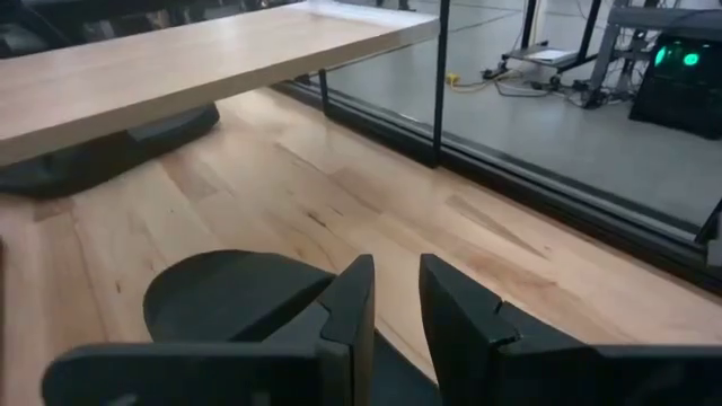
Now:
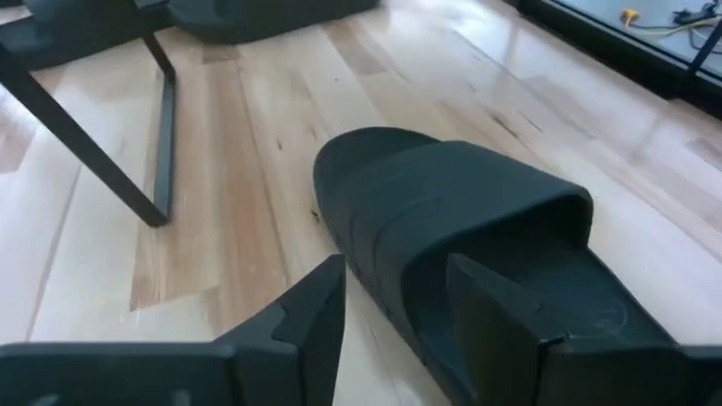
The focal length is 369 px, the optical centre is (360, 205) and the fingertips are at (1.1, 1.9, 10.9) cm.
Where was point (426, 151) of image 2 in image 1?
[239, 265]
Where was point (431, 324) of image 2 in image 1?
out of view
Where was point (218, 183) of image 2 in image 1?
[53, 345]
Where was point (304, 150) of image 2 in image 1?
[141, 285]
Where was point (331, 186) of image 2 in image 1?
[154, 316]
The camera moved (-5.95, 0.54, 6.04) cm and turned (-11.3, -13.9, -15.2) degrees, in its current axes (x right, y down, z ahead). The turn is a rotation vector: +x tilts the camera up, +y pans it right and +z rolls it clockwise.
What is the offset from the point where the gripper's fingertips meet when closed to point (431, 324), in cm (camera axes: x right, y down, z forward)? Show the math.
Same point in image 1: out of view, so can't triangulate
Depth ≈ 13.9 cm
Right of the camera = (x - centre x) * depth / focal length = (431 - 360) * 13.9 / 369 = 2.7 cm
Down from the camera = (y - centre y) * depth / focal length = (324 - 205) * 13.9 / 369 = 4.5 cm
From the fingertips = (right, down, depth) - fingertips = (2.7, 4.5, 13.9) - (1.1, 1.9, 10.9) = (1.6, 2.6, 3.0) cm
If I closed now, would that point be between the fingertips? no
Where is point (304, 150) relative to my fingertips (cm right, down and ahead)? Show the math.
Same point in image 1: (141, 285)
Lens distortion: small
Corrected for the turn = (141, 285) rotated by (11.3, 13.9, 15.2) degrees = (247, 165)
Disparity in x = 247 - 304 = -57 px
Pixels from centre = 247 - 360 = -113 px
Depth = (focal length * move right - pixels from centre * move ahead) / disparity = (369 * (-5.95) - (-113) * 6.04) / (-57) = (-2195.55 - (-682.52)) / (-57) = -1513.03 / (-57) = 26.5 cm
Right of the camera = (x - centre x) * depth / focal length = (304 - 360) * 26.5 / 369 = -4.0 cm
Down from the camera = (y - centre y) * depth / focal length = (150 - 205) * 26.5 / 369 = -3.9 cm
From the fingertips = (right, down, depth) - fingertips = (-4.0, -3.9, 26.5) - (1.1, 1.9, 10.9) = (-5.1, -5.8, 15.6) cm
If I closed now, would that point be between the fingertips? no
